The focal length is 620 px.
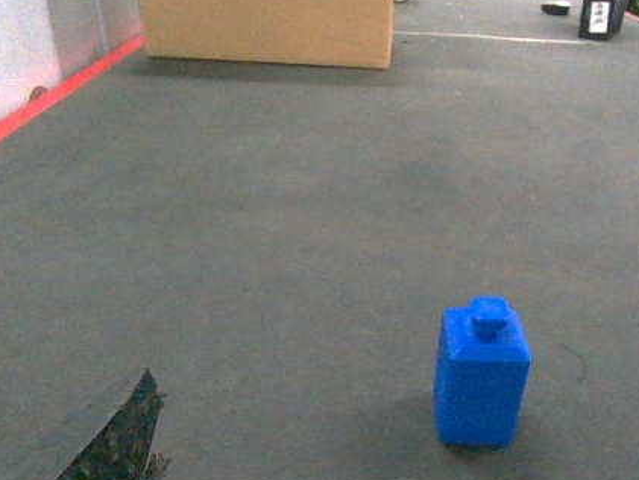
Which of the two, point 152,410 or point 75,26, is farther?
point 75,26

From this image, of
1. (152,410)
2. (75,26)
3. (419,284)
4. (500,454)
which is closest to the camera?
(152,410)

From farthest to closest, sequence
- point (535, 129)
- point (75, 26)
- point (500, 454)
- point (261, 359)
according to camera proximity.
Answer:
point (75, 26), point (535, 129), point (261, 359), point (500, 454)

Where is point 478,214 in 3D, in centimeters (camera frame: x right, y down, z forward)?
(16.6, -2.6, 63.1)

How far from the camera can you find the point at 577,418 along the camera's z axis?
0.38 m

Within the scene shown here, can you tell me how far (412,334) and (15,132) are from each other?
642 mm

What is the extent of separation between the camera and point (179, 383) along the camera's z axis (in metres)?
0.42

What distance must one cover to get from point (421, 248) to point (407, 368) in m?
0.17

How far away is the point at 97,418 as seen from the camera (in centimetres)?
8.6

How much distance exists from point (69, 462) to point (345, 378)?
34.8 cm

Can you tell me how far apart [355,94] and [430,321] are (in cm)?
61.8

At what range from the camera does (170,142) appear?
81.4 cm

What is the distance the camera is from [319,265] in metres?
0.55

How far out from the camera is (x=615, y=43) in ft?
4.68

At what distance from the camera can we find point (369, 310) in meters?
0.48

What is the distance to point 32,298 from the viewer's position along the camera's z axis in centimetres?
50.6

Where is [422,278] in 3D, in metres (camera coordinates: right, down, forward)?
(0.089, 0.034, 0.522)

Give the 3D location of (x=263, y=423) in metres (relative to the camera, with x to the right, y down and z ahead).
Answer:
(-0.035, 0.114, 0.383)

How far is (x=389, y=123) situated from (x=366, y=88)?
0.18 meters

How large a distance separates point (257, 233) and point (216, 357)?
0.597 ft

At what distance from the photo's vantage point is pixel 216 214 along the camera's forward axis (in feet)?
2.08

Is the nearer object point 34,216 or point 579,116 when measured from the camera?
point 34,216

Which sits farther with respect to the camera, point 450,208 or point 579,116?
point 579,116
